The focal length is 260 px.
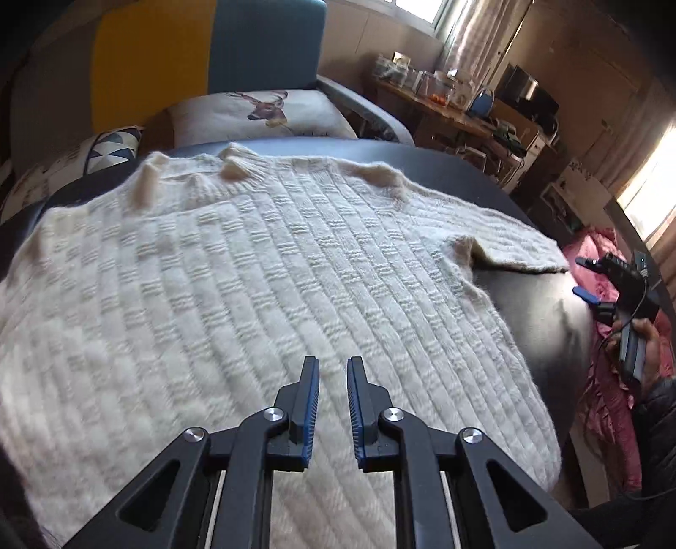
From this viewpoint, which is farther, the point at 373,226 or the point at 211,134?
the point at 211,134

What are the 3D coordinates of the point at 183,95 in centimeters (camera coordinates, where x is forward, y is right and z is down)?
(50.4, -44.4, -59.2)

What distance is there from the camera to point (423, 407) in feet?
0.512

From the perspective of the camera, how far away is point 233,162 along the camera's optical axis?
0.236 metres

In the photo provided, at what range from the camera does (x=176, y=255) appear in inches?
6.70

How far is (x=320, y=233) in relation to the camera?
221 millimetres

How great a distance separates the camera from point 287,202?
231 millimetres

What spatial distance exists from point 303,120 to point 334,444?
0.721m

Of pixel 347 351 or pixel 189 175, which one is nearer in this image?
pixel 347 351

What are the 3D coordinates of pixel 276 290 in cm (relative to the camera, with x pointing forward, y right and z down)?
(17.8, -3.9, -0.2)

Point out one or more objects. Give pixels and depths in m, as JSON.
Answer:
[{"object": "cream knitted sweater", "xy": [262, 270], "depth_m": 0.184}, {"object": "cluttered wooden desk", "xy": [444, 101], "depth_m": 0.924}, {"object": "deer cushion", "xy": [262, 110], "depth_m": 0.537}, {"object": "dark round table", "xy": [545, 304], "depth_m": 0.292}]

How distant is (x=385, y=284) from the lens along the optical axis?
0.209 metres

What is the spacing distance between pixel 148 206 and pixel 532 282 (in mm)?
489

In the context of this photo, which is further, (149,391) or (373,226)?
(373,226)

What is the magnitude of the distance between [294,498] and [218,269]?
0.157 meters

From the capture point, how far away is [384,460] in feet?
0.213

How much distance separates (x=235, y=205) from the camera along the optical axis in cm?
21.1

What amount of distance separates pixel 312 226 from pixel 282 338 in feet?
0.360
